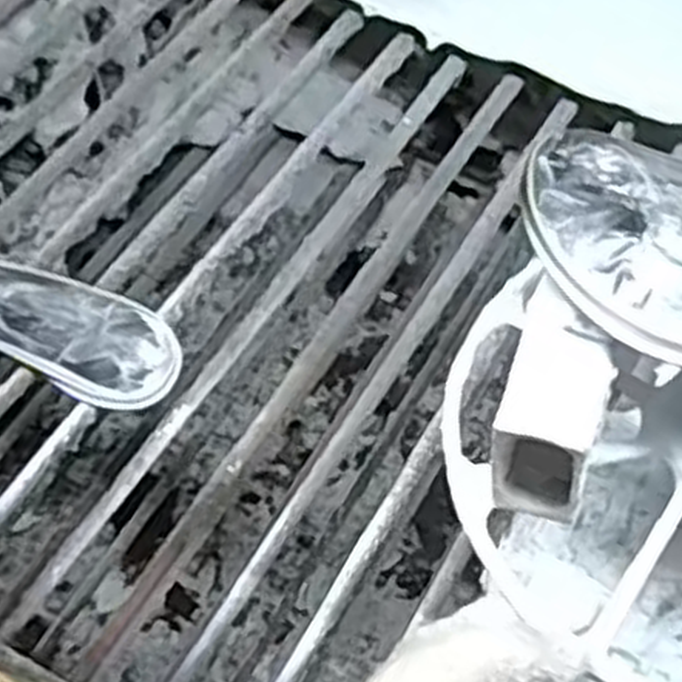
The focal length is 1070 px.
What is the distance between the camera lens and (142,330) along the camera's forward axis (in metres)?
0.901

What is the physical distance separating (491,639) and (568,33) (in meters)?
0.813

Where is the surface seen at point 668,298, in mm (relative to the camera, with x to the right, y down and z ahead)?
(132, -17, 418)

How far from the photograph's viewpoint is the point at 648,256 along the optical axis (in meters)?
0.425

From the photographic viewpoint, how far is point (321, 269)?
1403 millimetres

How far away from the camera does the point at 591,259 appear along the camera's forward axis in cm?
42.7

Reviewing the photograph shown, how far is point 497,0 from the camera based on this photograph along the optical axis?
44.02 inches

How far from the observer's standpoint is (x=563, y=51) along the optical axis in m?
1.081

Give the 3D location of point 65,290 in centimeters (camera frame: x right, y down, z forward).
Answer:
(-22.7, -4.1, 94.7)

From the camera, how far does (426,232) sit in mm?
1475

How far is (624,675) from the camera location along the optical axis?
45.7 cm

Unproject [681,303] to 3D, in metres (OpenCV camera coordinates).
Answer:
(0.136, -0.015, 0.416)

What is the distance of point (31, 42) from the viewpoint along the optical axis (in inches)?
47.80
